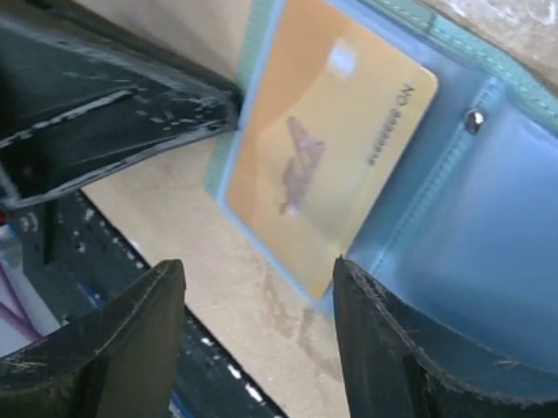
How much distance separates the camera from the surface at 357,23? about 0.140m
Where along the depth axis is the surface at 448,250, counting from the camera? about 0.136m
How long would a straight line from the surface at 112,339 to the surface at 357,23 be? about 0.100m
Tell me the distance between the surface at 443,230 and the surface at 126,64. about 0.106m
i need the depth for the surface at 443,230 about 0.136m
